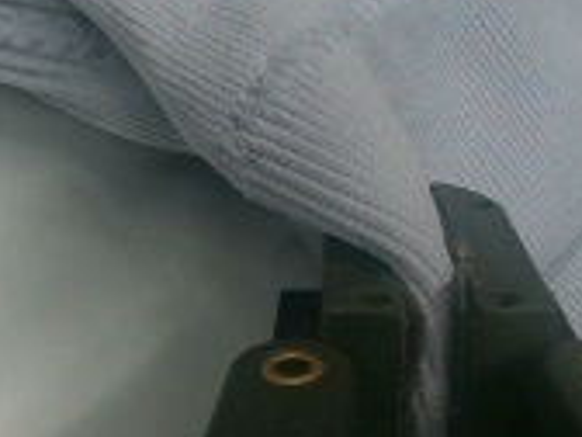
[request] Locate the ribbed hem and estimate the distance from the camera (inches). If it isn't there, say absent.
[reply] (434, 331), 3.4 inches
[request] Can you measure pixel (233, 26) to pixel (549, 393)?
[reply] 2.4 inches
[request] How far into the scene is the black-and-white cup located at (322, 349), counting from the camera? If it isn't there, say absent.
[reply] absent
